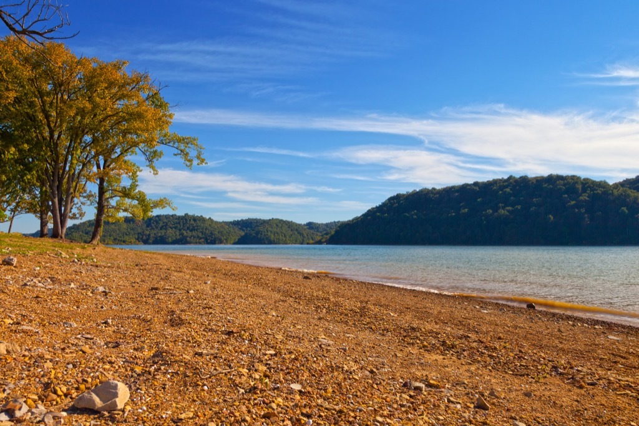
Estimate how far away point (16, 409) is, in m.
3.721
